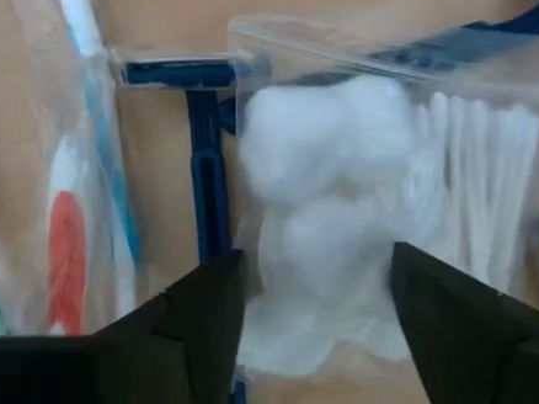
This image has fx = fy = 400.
1. Tool frame: the cotton balls at (314,207)'s up/down offset from the tool axis?
up by 1.5 cm
